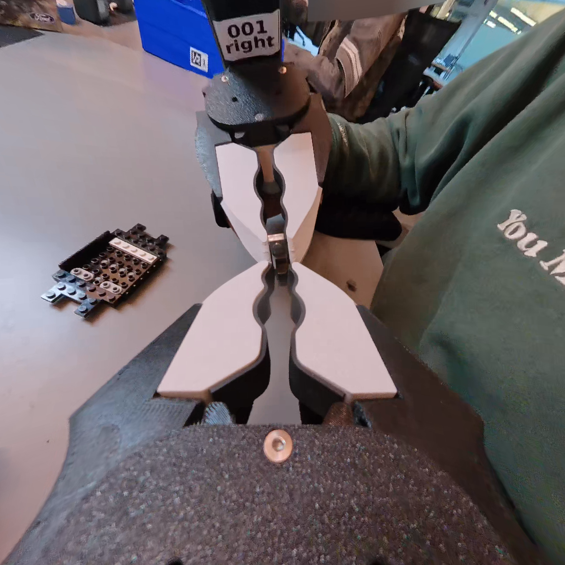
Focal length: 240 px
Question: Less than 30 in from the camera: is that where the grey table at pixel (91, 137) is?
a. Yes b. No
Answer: a

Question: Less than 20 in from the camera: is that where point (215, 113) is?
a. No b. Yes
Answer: b

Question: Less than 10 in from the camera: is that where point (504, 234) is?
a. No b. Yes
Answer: b

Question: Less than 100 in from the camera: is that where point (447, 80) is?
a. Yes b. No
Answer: b

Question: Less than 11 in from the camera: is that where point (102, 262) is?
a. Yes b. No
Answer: a

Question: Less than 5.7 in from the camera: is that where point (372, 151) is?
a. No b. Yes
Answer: a

